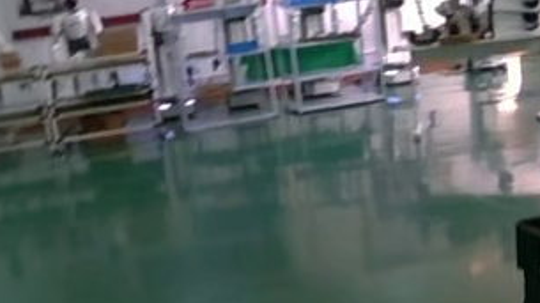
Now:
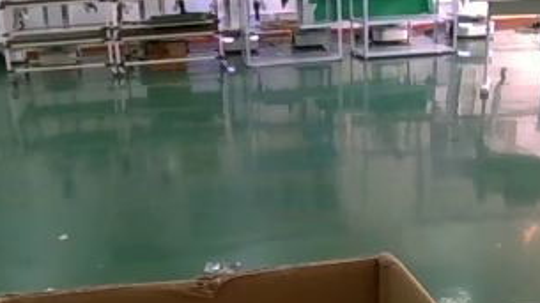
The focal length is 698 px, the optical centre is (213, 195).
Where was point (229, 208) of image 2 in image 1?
[181, 277]
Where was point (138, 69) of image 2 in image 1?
[78, 144]
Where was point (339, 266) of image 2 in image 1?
out of view
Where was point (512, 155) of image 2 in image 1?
[451, 195]
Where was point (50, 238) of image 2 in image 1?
out of view
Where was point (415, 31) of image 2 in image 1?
[344, 82]
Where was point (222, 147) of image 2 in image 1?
[168, 216]
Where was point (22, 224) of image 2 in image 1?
out of view
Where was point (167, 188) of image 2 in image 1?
[117, 263]
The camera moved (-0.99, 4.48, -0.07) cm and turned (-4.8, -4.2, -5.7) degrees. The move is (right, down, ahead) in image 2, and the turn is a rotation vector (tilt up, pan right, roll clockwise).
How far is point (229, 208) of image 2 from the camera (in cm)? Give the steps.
In image 1: (181, 277)
Lens distortion: small
Corrected for the turn = (181, 277) rotated by (4.8, 4.2, 5.7) degrees = (227, 217)
Parallax in y = 217 - 208 = 9 px, too small to triangulate
Depth by eye ≈ 333.5 cm
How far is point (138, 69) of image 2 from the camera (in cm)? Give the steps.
In image 1: (78, 144)
Lens distortion: small
Corrected for the turn = (78, 144) rotated by (4.8, 4.2, 5.7) degrees = (138, 75)
Parallax in y = 75 - 69 = 6 px, too small to triangulate
Depth by eye ≈ 677.5 cm
